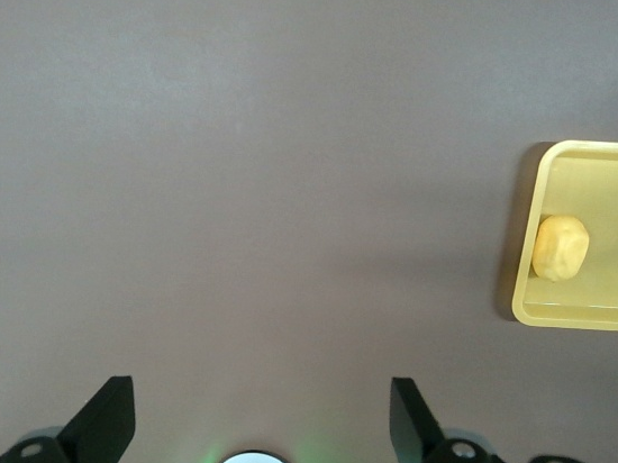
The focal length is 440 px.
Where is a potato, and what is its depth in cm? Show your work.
Position in the image: (562, 237)
Endpoints: (551, 280), (569, 215)
Span in pixels = √((569 − 551)² + (280 − 215)²) = 67 px
Physical span ≈ 8.7 cm
Depth = focal length × physical span / span in pixels = 440 × 8.7 / 67 = 57.1 cm
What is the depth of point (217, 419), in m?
0.68
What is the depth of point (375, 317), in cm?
63.0
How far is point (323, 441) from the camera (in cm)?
68.5
